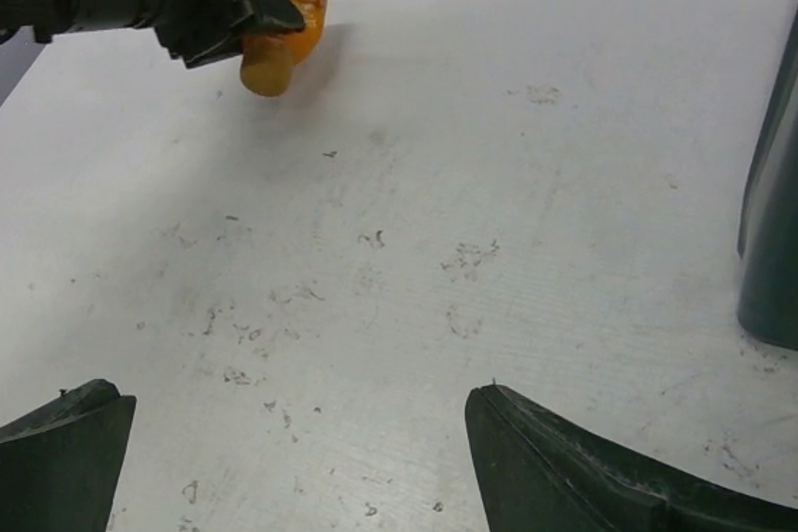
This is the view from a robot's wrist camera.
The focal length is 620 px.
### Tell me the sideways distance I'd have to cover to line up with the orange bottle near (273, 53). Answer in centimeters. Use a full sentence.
The left-right offset of the orange bottle near (273, 53) with respect to the end effector is 2.2 cm to the left.

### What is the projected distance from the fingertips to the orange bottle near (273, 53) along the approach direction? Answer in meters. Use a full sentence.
To be level with the orange bottle near (273, 53), the gripper must still advance 0.369 m.

